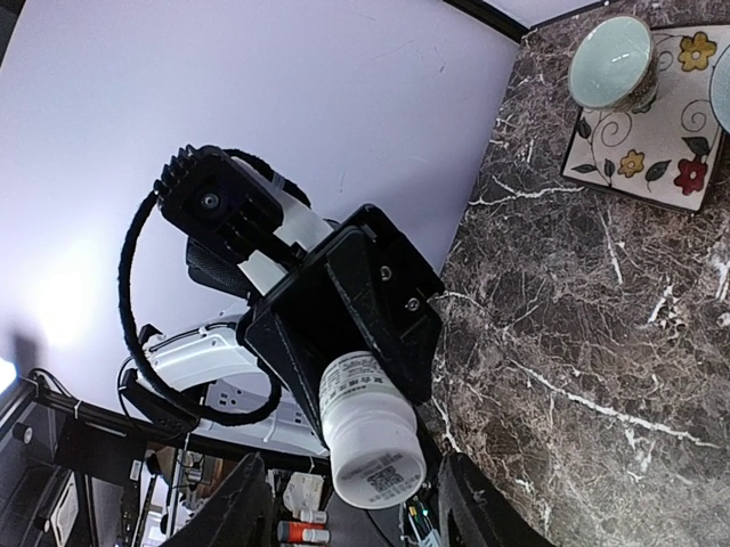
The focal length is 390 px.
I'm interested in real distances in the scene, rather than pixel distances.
I want to know how far point (x=459, y=383) is from point (x=168, y=366). A rough figure will do.
Answer: About 391 mm
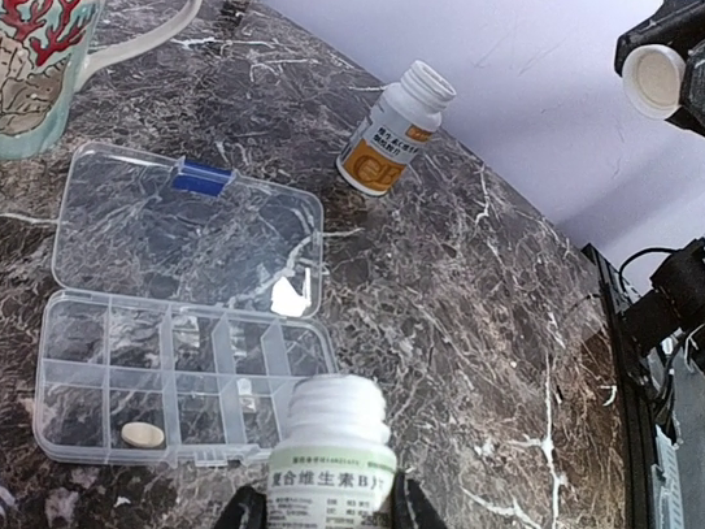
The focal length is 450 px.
I want to know how far point (x=169, y=12) is from point (x=451, y=246). A rough figure will do.
Answer: About 383 mm
